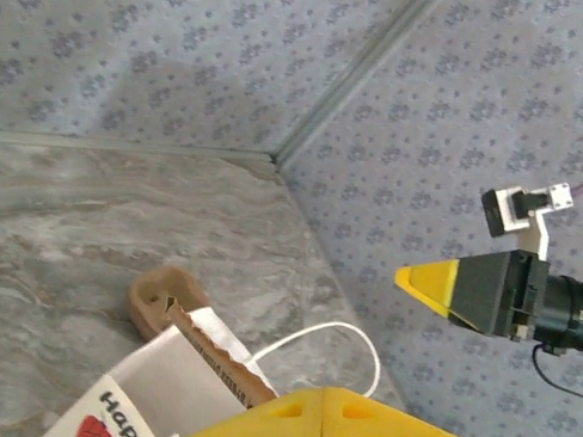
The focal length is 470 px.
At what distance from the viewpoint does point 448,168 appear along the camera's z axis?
2.891 ft

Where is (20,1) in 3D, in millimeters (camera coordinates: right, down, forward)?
(-330, -264, 594)

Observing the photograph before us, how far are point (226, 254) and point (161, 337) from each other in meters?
0.462

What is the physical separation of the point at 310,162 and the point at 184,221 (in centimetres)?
39.3

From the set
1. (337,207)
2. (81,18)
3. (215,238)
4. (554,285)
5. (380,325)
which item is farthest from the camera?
(337,207)

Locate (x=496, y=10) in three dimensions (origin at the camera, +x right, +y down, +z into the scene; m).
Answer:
(0.357, -0.363, 0.810)

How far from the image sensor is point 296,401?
8.1cm

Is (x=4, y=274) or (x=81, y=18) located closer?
(x=4, y=274)

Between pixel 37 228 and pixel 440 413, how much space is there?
2.585 feet

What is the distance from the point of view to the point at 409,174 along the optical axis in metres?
0.941

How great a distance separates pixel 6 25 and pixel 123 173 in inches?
10.72

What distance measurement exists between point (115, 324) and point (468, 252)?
2.022 ft

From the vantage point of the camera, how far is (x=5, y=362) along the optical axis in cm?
53.9

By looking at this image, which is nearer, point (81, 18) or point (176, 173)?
point (81, 18)

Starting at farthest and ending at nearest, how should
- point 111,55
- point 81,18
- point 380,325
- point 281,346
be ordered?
point 380,325 > point 281,346 > point 111,55 > point 81,18

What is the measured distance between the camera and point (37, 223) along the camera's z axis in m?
0.665

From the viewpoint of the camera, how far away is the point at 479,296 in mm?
318

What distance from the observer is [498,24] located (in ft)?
2.654

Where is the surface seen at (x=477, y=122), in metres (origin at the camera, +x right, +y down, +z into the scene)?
(0.338, -0.174, 0.841)

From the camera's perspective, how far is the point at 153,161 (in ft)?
2.867

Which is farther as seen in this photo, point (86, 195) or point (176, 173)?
point (176, 173)

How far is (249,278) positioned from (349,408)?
0.772 meters

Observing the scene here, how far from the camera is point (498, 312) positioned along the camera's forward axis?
317mm
